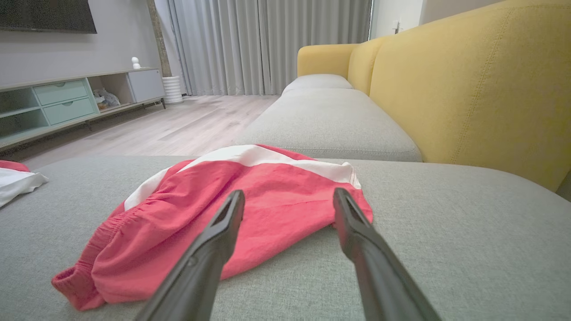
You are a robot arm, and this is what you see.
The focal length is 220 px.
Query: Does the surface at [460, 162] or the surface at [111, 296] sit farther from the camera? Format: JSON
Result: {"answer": "surface at [460, 162]"}
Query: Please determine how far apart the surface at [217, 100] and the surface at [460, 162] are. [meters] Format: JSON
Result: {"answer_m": 3.26}
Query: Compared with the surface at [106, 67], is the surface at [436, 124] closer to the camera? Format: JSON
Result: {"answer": true}
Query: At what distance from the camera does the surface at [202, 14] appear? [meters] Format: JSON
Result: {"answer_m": 3.19}
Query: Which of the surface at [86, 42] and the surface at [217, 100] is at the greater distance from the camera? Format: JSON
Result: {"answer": "surface at [217, 100]"}
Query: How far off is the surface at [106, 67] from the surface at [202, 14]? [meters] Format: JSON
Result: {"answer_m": 1.66}
